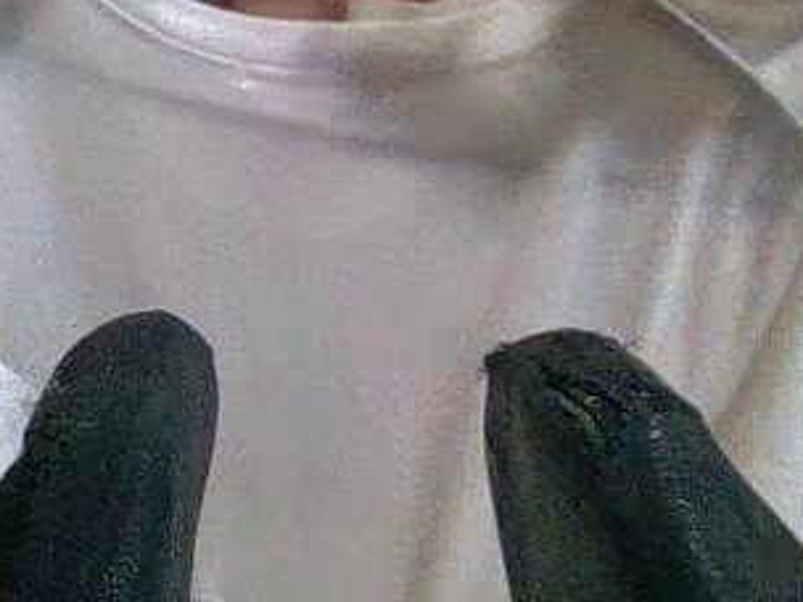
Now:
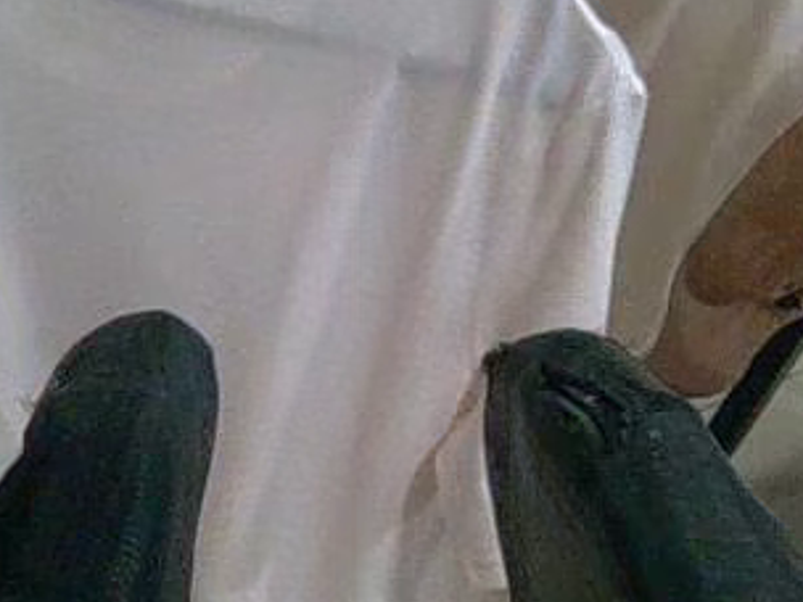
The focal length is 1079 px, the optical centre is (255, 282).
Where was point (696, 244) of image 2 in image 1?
out of view
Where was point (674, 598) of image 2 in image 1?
on the gripper
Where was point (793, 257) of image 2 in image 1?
out of view
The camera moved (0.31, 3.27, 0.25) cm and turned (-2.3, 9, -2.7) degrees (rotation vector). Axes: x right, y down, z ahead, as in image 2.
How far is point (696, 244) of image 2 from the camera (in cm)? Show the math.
Match in image 1: out of view, so can't triangulate
Estimated depth ~ 49.2 cm
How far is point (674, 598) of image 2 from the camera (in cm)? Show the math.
Match in image 1: it moves with the camera, so can't triangulate
Estimated depth ~ 6.3 cm
